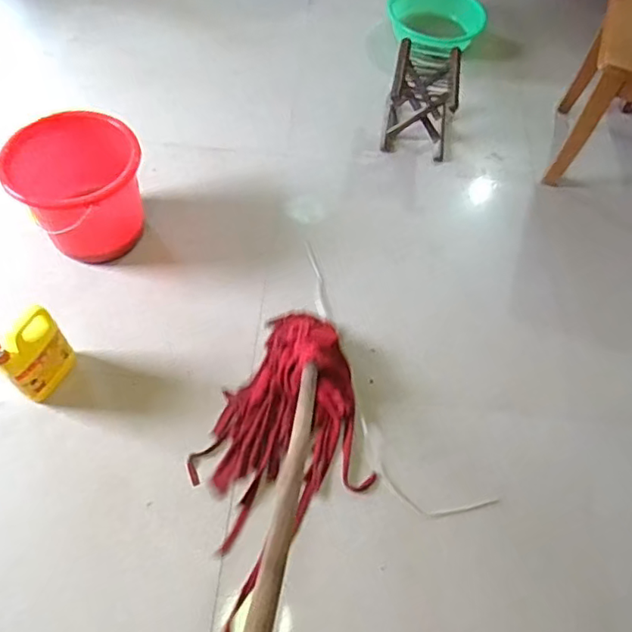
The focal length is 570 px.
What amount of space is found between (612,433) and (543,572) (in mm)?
362

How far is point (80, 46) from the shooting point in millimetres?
2149

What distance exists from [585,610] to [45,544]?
1.18 metres

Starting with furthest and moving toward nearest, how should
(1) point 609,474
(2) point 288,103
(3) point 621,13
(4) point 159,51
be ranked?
(4) point 159,51
(2) point 288,103
(3) point 621,13
(1) point 609,474

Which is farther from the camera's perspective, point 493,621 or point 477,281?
point 477,281

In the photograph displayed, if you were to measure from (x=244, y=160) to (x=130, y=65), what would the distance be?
81.2 cm

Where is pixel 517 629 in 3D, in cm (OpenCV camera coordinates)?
(43.6, 67.8, 123.5)

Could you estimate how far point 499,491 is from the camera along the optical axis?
133.1 cm

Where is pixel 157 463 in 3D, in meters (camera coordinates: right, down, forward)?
(-0.344, 0.320, 1.253)

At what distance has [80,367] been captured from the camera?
1.34m

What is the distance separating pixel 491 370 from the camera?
59.79 inches

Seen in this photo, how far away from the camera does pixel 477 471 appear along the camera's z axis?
1.32m

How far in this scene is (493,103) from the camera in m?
1.97

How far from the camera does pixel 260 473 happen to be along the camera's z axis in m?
1.23

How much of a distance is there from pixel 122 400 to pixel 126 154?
578 mm

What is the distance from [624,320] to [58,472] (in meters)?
1.60

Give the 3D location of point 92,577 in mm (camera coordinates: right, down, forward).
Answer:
(-436, 510, 1135)

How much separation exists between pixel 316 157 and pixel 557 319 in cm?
84.7

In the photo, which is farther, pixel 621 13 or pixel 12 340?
pixel 621 13

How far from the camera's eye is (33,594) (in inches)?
43.93

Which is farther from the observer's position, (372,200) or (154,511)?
(372,200)

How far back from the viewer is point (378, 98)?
1816 mm

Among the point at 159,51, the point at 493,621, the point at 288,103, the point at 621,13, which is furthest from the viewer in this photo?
the point at 159,51
